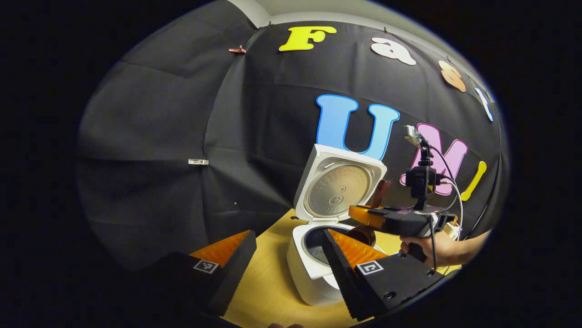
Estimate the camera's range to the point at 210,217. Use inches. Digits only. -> 25.0
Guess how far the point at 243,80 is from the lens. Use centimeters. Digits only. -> 58.5
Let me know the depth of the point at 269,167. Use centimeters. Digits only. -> 68.2
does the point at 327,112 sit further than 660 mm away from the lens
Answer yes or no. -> No.
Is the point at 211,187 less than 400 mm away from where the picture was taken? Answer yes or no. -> No.
